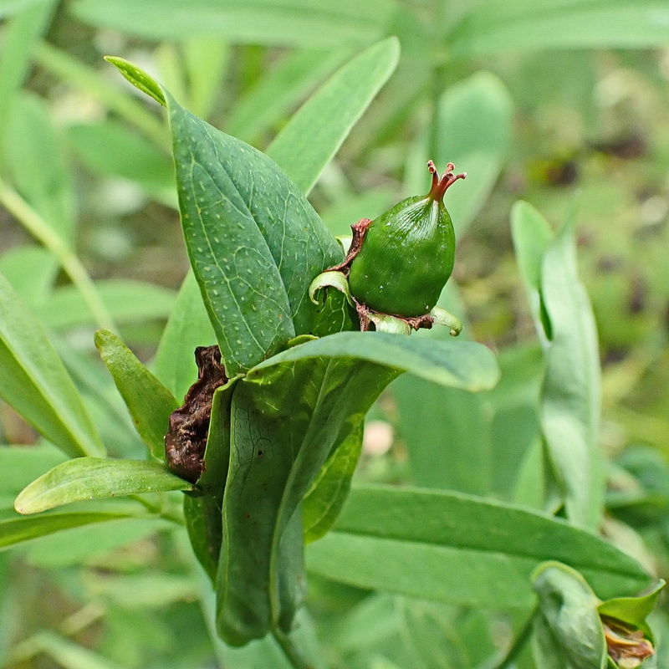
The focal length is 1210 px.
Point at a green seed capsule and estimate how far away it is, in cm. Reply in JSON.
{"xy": [407, 254], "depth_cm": 10.7}
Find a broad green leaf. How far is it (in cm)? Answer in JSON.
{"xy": [460, 549], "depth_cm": 15.0}
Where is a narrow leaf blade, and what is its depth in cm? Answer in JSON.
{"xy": [96, 482], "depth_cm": 11.0}
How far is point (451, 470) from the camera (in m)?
0.201
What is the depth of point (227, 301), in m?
0.106
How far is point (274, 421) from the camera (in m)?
0.114
